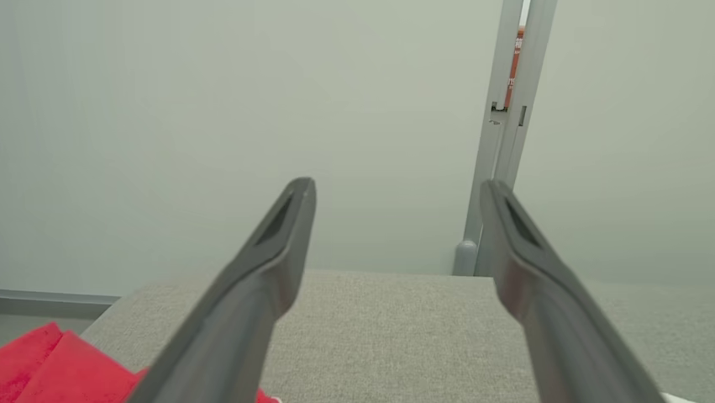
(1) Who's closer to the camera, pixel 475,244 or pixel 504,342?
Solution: Should be pixel 504,342.
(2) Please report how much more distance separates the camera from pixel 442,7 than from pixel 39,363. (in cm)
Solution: I'd say 39.4 cm.
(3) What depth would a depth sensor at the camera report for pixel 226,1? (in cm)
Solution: Approximately 59.4 cm.
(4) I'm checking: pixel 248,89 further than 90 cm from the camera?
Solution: no
